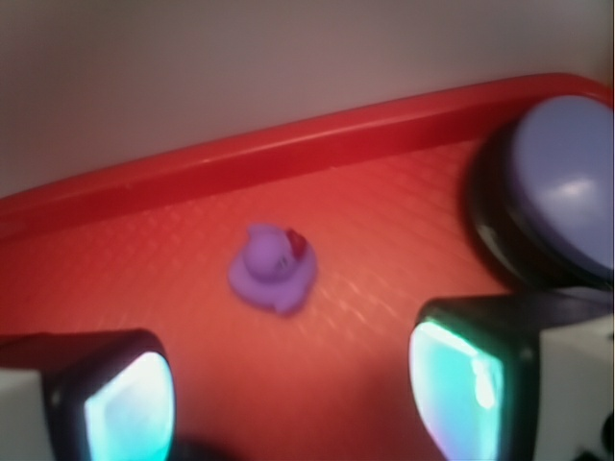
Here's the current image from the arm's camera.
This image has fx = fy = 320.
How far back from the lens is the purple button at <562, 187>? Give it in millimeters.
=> 100 millimeters
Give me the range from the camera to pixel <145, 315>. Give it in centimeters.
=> 14.1 centimeters
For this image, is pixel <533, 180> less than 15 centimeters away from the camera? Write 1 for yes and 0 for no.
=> 1
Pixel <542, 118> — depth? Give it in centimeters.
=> 11.1 centimeters
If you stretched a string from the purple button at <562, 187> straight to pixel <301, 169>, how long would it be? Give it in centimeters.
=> 10.6 centimeters
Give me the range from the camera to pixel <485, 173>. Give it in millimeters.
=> 123 millimeters
